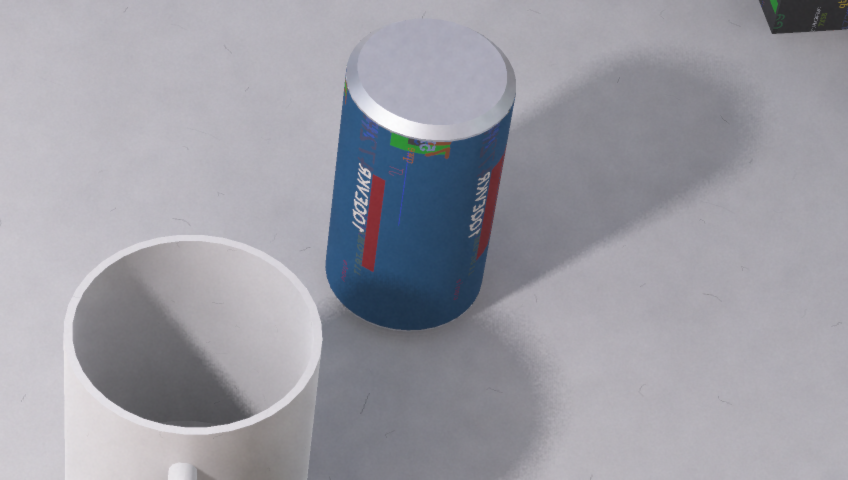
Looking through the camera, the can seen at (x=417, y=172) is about 97 centimetres away.
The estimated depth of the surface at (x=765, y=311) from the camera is 107 centimetres.
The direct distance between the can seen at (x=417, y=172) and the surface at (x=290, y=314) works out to 8 centimetres.
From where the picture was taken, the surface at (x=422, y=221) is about 99 centimetres away.
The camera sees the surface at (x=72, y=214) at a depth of 107 centimetres.
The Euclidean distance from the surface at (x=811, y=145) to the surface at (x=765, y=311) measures 10 centimetres.
